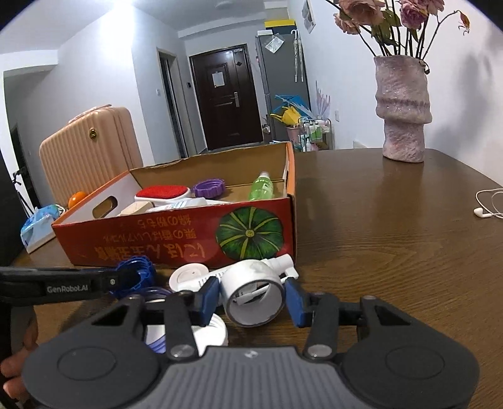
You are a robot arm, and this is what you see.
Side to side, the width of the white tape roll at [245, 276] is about 3.9cm.
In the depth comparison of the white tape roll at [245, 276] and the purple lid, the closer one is the white tape roll.
